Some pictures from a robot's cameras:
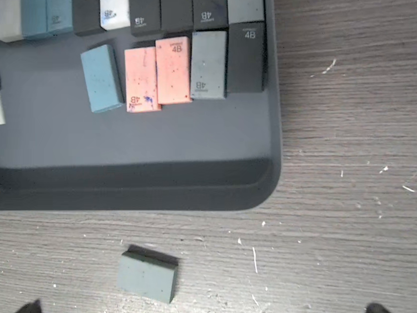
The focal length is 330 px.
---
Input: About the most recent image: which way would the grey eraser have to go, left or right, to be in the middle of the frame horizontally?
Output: Right.
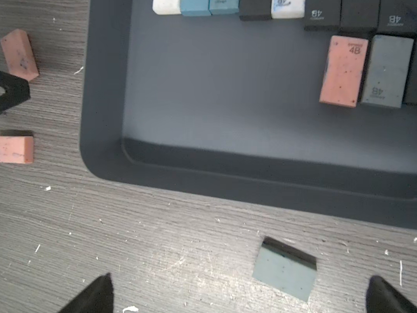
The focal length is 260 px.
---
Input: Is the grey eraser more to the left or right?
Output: Right.
